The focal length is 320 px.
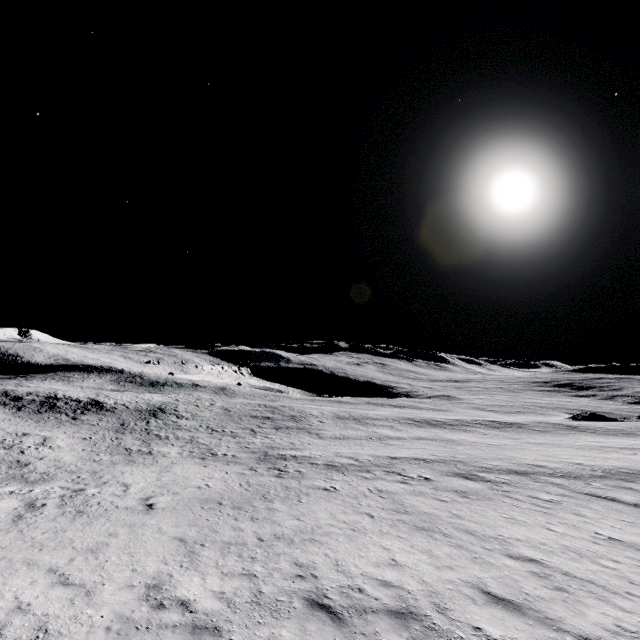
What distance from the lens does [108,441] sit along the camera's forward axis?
30.2 meters

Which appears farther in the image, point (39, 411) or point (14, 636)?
point (39, 411)

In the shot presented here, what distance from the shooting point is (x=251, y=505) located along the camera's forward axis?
1402 centimetres

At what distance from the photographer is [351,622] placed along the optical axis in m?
6.65

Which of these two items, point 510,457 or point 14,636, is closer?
point 14,636

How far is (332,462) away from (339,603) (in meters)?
16.3

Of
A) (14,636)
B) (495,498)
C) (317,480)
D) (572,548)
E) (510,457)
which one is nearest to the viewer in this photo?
(14,636)

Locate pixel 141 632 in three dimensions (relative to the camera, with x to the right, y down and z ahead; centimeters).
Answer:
(-349, 611, 626)

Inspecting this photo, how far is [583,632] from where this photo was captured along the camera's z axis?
6484mm

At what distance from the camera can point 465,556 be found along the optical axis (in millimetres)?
9555

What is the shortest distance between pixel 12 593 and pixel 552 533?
15.8 m

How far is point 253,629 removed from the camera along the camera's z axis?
639 centimetres

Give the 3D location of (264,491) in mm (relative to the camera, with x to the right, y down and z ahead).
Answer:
(-2794, 8634, 16109)

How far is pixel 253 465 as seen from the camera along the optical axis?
2241 cm

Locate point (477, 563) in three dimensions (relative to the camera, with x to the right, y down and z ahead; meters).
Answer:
(4.51, 6.97, 9.16)

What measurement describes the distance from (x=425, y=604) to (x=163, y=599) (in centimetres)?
598

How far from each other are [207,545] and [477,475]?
16027mm

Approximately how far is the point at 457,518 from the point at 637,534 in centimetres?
594

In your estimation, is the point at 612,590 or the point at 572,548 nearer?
the point at 612,590

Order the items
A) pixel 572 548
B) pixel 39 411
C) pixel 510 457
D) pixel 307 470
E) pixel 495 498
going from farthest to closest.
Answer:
pixel 39 411 → pixel 510 457 → pixel 307 470 → pixel 495 498 → pixel 572 548

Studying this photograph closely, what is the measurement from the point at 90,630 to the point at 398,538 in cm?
848

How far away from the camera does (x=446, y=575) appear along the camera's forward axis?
27.9ft

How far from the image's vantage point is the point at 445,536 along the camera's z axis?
35.7ft
